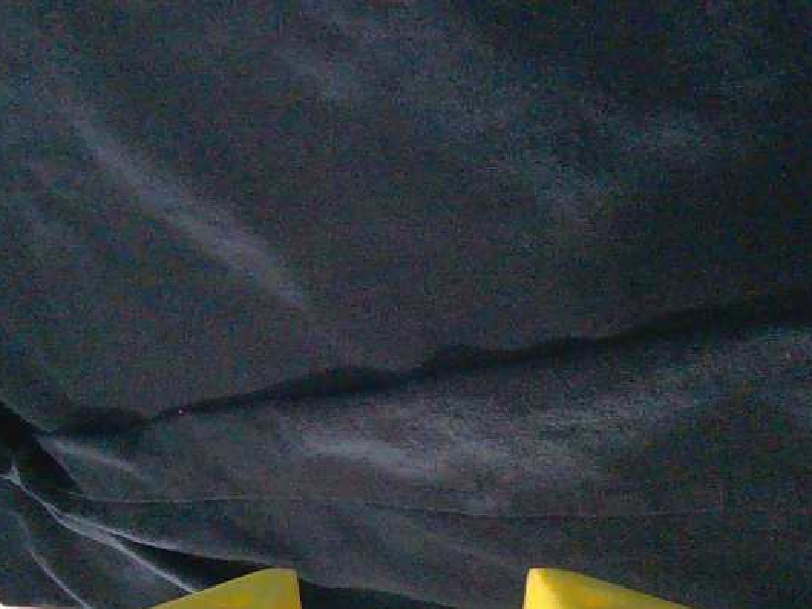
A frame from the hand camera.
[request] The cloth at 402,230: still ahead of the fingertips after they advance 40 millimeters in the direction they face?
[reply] yes
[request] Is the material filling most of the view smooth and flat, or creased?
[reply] creased
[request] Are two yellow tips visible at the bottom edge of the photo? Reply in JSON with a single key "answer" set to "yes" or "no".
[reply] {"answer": "yes"}
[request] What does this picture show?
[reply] A close view of dark, wrinkled fabric with a seam or fold running across it, and two yellow gripper tips at the bottom edge.
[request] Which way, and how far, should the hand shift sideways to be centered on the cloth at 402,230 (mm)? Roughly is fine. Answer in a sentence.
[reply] It comes to 2 millimeters to the left.
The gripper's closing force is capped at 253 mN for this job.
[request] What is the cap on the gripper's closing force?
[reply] 253 mN
